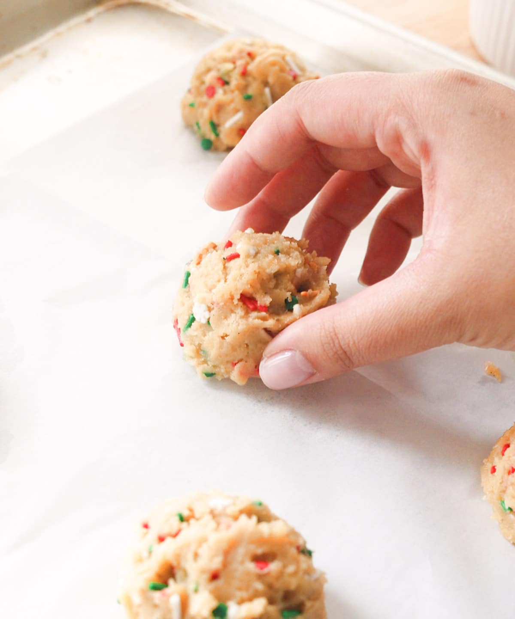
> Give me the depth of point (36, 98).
~44 centimeters.
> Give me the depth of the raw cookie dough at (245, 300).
~33 centimeters.
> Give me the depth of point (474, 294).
~29 centimeters.
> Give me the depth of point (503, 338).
~30 centimeters.
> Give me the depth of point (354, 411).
~35 centimeters.
